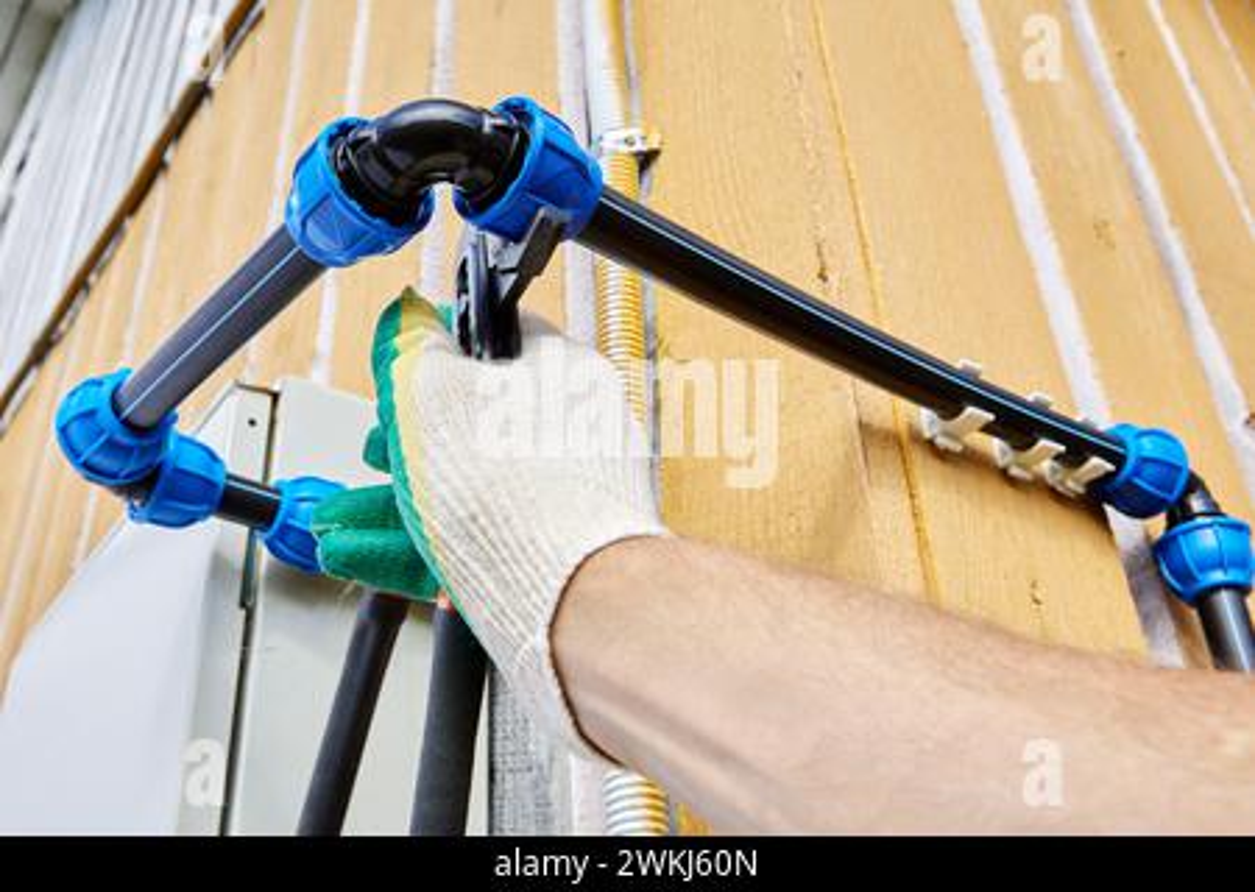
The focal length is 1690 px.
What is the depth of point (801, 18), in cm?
94.1
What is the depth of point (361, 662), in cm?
78.8
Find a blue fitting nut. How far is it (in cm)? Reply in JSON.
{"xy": [341, 210], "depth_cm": 64.3}
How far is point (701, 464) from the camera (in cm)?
81.4
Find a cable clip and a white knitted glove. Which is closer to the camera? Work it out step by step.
Cable clip: at (955, 425), depth ≈ 77.4 cm
White knitted glove: at (508, 478), depth ≈ 65.8 cm
Depths: 65.8 < 77.4
Answer: white knitted glove
